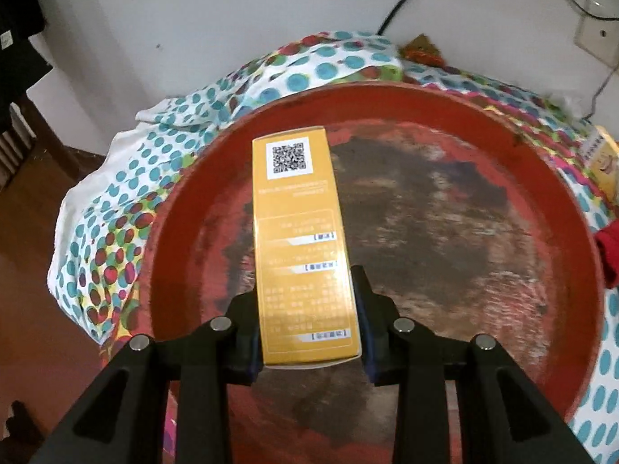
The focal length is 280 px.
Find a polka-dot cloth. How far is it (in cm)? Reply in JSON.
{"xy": [106, 229], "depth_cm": 31.2}
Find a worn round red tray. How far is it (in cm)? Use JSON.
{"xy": [548, 202], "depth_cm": 17.7}
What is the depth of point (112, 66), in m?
0.53
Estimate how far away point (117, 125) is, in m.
0.76
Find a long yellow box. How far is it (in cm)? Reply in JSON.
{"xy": [301, 247], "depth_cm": 8.7}
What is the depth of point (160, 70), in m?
0.52
